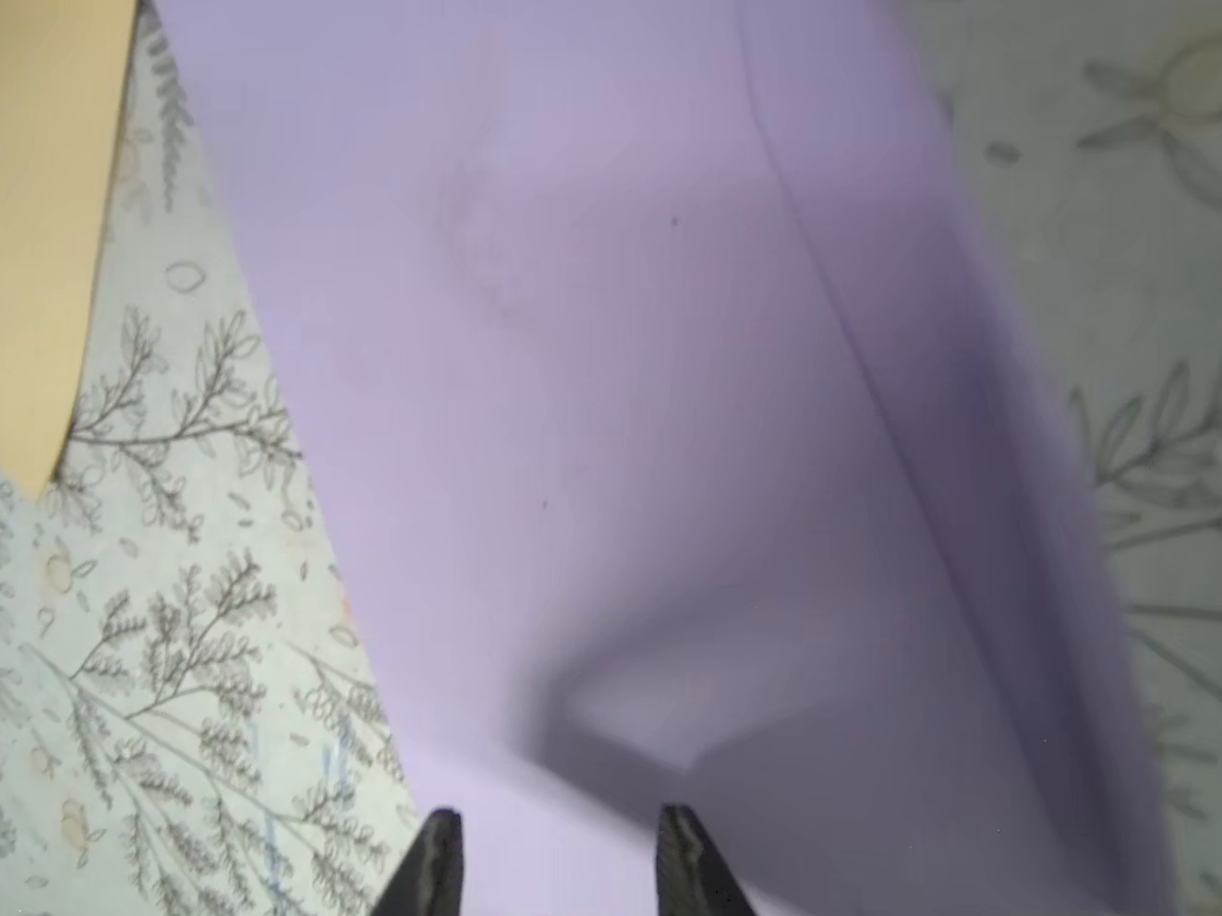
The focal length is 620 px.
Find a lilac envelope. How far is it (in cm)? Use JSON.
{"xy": [711, 524], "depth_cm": 9.4}
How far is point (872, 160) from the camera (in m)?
0.079
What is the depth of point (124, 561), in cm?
14.4
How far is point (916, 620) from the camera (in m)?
0.086
